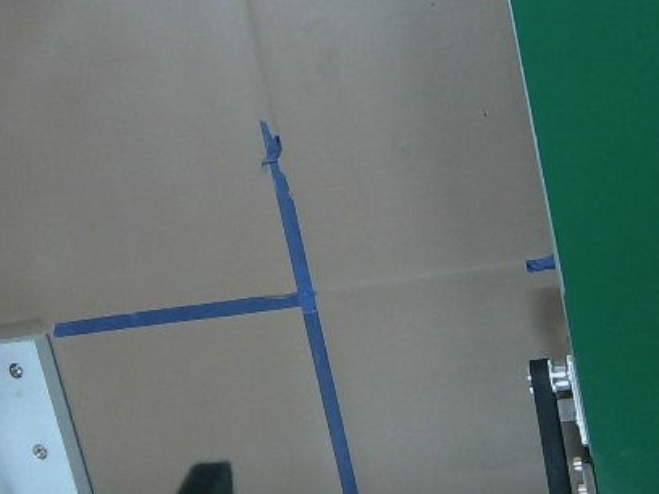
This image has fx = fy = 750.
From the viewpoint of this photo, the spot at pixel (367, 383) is 18.7 in away.
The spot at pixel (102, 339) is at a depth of 20.8 in.
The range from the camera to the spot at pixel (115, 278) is 20.2 in.
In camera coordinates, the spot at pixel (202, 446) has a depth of 20.6 in.
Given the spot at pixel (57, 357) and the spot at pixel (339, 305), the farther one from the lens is the spot at pixel (57, 357).
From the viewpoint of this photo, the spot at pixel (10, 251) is 21.0 in away.
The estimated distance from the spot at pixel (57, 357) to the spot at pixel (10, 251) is 3.1 in.
